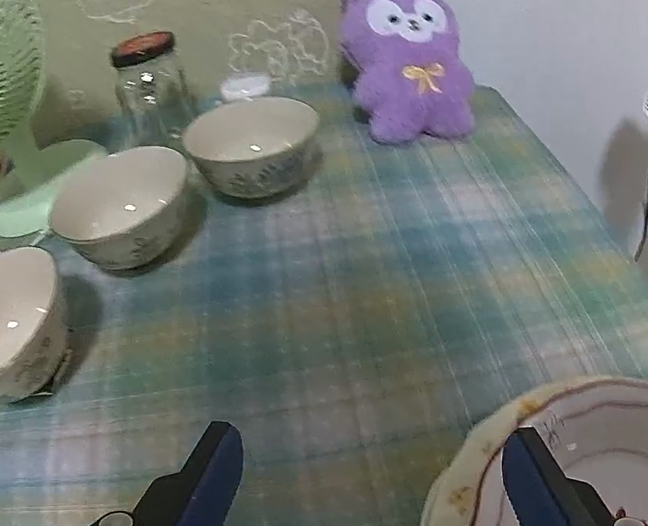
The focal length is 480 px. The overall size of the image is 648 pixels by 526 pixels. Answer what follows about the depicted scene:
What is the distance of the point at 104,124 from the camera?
0.598 m

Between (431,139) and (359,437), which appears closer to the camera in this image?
(359,437)

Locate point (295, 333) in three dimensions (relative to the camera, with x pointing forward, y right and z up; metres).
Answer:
(0.336, -0.021, -0.050)

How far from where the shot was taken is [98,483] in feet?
0.854

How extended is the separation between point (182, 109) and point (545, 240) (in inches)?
15.25

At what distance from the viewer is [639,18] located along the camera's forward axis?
0.554 metres

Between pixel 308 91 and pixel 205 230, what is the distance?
0.908 feet

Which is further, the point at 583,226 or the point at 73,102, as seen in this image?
the point at 73,102

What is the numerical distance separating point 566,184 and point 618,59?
0.365m

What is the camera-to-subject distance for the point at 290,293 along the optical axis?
1.195 ft

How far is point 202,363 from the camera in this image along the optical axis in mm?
323

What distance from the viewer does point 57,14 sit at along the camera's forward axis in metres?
0.479

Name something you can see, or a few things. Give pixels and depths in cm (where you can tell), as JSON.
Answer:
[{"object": "purple plush toy", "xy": [410, 60], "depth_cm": 47.2}, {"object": "glass jar", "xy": [152, 83]}]

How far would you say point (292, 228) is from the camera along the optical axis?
420mm

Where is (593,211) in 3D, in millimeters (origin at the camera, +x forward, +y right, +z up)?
(417, 264, 56)

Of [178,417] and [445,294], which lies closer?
[178,417]

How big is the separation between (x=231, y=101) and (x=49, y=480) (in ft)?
1.274

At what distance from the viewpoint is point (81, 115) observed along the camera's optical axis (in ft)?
1.919
